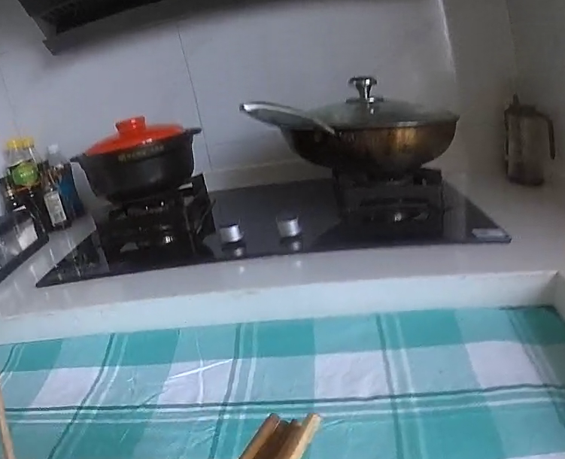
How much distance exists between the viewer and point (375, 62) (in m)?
1.019

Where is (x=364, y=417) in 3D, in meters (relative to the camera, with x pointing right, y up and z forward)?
(0.082, -0.171, 0.405)

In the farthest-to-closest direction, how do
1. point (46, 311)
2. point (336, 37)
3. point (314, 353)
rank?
point (336, 37) > point (46, 311) > point (314, 353)

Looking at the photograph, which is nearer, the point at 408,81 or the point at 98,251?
the point at 98,251

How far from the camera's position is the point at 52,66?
103.1cm

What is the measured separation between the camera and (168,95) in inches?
41.81

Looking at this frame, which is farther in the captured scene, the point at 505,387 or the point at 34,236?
the point at 34,236

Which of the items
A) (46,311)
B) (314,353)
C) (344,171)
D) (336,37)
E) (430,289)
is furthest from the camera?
(336,37)

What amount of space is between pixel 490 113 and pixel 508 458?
0.895 meters

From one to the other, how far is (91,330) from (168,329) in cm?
11.7

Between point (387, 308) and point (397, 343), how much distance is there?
62 mm

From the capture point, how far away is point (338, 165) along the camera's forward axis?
2.454ft

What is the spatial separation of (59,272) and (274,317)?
15.66 inches

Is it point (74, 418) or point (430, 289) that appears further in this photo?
point (430, 289)

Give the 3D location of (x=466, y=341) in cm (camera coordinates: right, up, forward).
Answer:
(21.9, -11.5, 50.2)

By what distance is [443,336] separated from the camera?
0.512 metres

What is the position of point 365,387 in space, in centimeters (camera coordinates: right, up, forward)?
(8.8, -15.5, 44.8)

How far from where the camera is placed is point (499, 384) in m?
0.427

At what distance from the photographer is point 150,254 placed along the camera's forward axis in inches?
28.70

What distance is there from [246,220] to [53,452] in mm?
527

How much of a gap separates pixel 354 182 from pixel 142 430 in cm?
53.3

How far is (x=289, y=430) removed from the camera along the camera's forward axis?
0.207 m

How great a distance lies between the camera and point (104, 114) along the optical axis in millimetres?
1073
